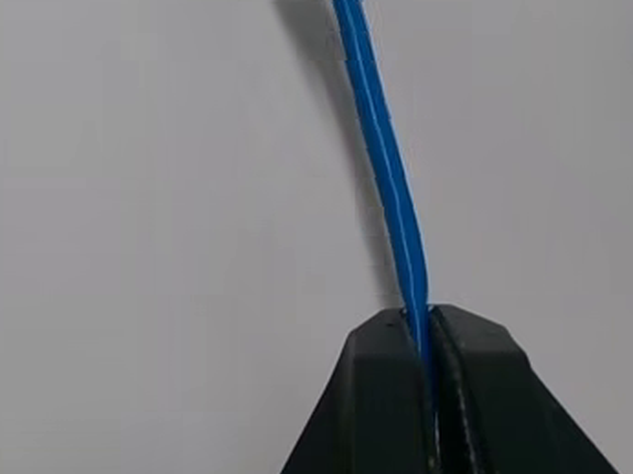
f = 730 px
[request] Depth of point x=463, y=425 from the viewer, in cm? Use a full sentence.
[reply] In this image, the depth of point x=463, y=425 is roughly 7.0 centimetres.
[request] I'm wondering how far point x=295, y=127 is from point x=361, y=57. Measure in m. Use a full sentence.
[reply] The distance from point x=361, y=57 to point x=295, y=127 is 0.026 metres.
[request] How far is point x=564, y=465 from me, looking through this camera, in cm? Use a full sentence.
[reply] From the lens, point x=564, y=465 is about 6.4 centimetres away.
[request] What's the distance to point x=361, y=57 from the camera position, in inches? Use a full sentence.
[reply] Point x=361, y=57 is at a depth of 5.1 inches.
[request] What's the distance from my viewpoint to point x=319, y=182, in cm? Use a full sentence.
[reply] From where the picture was taken, point x=319, y=182 is about 14.6 centimetres away.
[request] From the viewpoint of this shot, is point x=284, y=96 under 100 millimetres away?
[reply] nope
